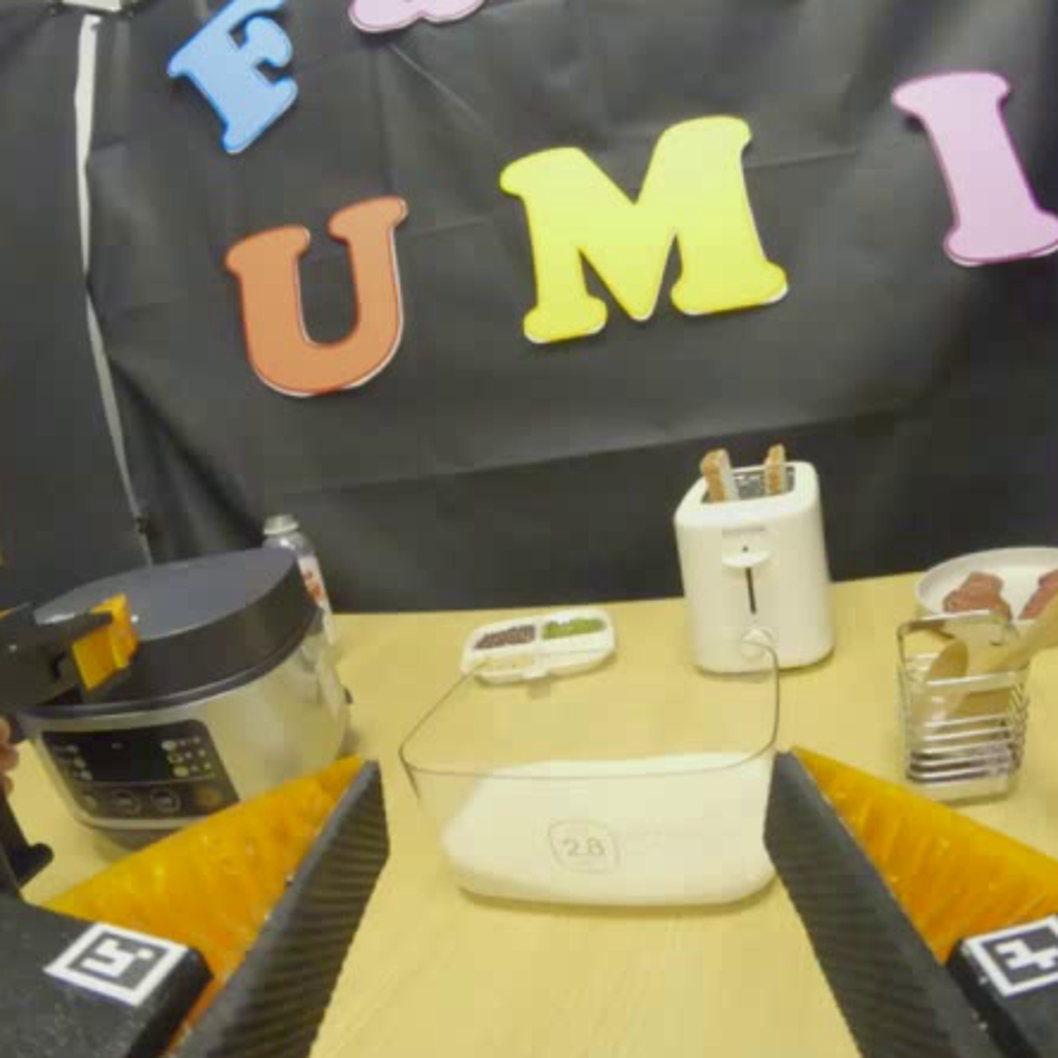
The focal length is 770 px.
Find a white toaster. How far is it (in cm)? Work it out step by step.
Location: (756, 534)
Endpoints: (682, 577), (826, 561)
Size in the image = sqrt((826 - 682)^2 + (577 - 561)^2) = 145 px
Real size: about 12.6 cm
Depth = focal length * real size / size in the image = 770 * 12.6 / 145 = 66.9 cm
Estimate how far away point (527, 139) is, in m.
1.004
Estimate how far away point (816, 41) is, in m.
0.863
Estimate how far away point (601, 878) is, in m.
0.353
